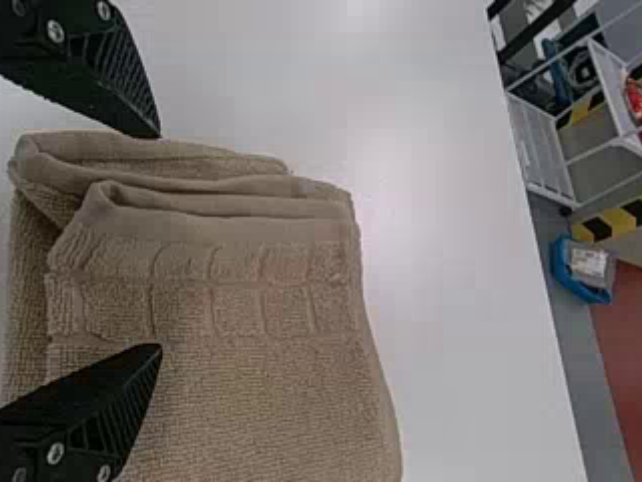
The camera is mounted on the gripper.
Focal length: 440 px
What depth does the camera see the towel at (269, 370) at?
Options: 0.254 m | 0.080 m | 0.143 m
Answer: 0.254 m
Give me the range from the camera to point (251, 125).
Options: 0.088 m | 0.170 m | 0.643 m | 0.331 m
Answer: 0.331 m
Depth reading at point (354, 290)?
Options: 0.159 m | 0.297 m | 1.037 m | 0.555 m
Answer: 0.297 m
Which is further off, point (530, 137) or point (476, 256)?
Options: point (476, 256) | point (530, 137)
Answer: point (530, 137)
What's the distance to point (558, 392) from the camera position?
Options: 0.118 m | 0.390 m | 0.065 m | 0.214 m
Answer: 0.390 m
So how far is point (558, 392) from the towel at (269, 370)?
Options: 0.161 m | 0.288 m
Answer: 0.288 m
